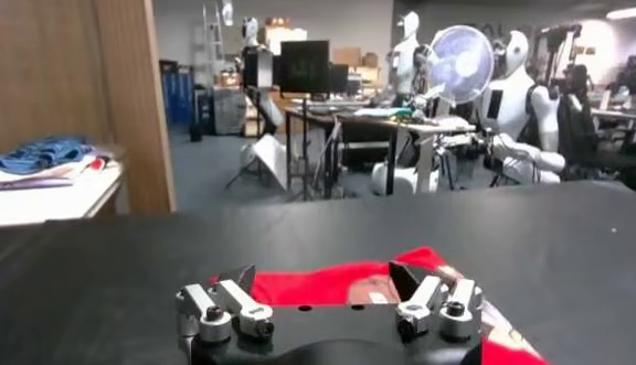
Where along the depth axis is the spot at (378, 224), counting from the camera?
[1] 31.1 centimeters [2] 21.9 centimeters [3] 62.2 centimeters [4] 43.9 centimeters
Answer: [3]
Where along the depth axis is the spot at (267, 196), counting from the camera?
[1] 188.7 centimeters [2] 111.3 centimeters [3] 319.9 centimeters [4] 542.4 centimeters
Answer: [3]
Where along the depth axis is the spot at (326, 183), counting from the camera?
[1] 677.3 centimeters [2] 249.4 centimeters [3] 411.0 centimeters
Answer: [2]
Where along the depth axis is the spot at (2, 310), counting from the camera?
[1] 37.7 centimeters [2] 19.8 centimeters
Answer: [1]
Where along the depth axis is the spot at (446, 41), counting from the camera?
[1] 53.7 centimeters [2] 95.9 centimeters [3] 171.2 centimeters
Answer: [3]
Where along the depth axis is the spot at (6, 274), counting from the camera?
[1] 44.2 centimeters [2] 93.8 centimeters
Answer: [1]
